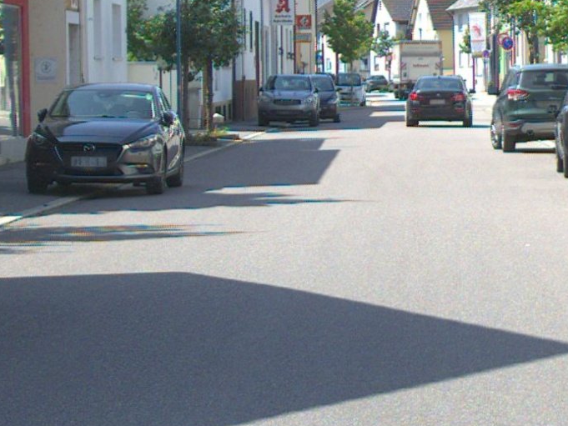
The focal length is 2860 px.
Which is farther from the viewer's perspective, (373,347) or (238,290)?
(238,290)

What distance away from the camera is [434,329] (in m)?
16.9

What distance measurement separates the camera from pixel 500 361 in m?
15.1

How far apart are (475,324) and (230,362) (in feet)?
8.51

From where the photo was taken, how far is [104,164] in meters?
37.0

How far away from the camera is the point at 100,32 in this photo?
59686 millimetres

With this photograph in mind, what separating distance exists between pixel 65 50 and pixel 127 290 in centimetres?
3736

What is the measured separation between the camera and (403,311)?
1810 centimetres

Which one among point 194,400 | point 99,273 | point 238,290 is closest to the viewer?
point 194,400

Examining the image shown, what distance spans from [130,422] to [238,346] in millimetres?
3390

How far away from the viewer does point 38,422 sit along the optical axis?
12589 mm

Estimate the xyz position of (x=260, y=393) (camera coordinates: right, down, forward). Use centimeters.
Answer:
(-11, 85, 1351)

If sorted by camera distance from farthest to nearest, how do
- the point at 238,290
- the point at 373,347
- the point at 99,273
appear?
the point at 99,273 > the point at 238,290 > the point at 373,347

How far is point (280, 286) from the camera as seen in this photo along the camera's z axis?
19881mm

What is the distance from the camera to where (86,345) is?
1603 cm

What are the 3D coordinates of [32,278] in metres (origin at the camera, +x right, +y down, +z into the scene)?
(-1.87, 0.48, 21.33)

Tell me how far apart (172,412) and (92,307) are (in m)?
5.98

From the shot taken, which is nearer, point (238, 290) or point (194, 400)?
point (194, 400)

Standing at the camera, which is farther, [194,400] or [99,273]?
[99,273]

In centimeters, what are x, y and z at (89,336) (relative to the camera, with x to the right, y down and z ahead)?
(-113, 71, 1673)

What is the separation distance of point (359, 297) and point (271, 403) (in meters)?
6.11

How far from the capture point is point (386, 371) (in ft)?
47.9

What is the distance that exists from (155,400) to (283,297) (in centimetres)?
584
